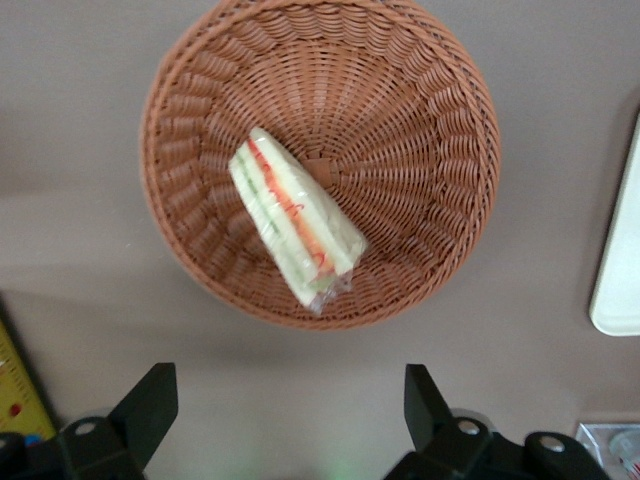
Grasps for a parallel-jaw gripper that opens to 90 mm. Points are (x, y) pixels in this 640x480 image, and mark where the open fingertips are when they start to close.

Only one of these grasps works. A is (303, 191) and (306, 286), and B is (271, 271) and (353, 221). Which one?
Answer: B

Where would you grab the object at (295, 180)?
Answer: [[271, 275], [337, 198]]

